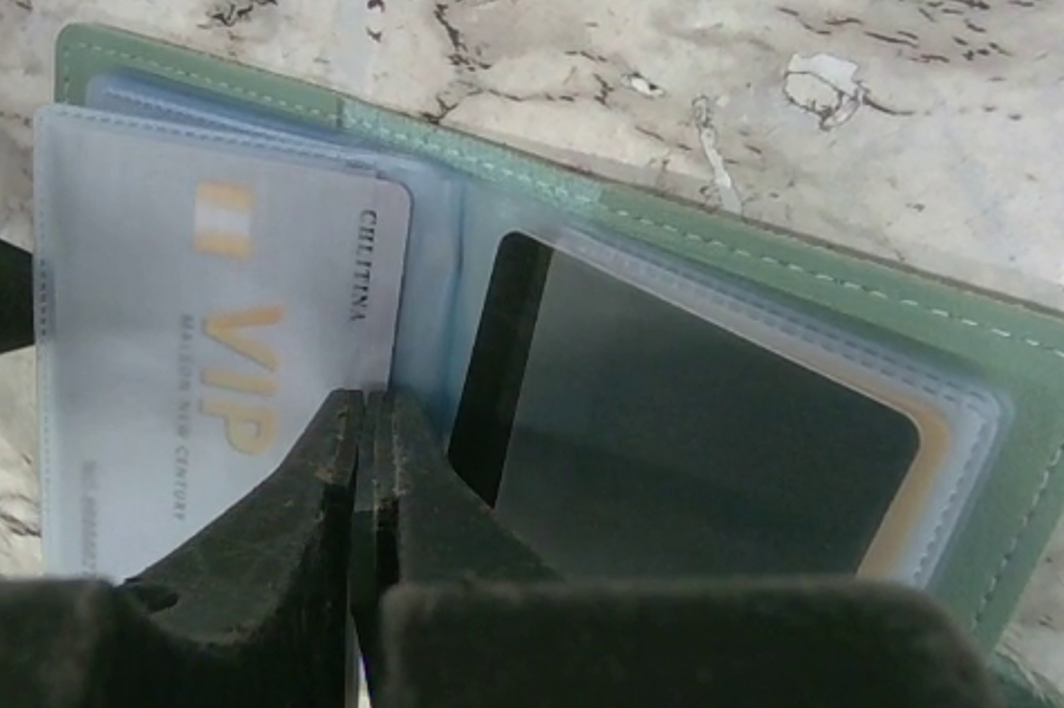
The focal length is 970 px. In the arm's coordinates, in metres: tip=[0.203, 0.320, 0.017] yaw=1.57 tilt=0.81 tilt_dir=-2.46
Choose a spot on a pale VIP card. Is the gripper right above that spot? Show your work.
Pale VIP card: at (222, 249)
Where the gripper would land: (398, 396)
Offset right in the image ≈ -0.022 m
Offset up in the image ≈ 0.024 m
Image right, in the arm's axes = (cos(yaw), sin(yaw)) = (cos(1.57), sin(1.57)) = (0.001, 1.000)
Image up, in the arm's axes = (-sin(yaw), cos(yaw)) = (-1.000, 0.001)
Move = offset right * image right + offset up * image up = -0.022 * (0.001, 1.000) + 0.024 * (-1.000, 0.001) = (-0.024, -0.022) m
Goal = tip + move = (0.203, 0.320) + (-0.024, -0.022) = (0.179, 0.298) m
Length of the move = sqrt((-0.024)^2 + (-0.022)^2) = 0.033 m
Lined up (within 0.02 m)? 0.033 >= 0.02, so no
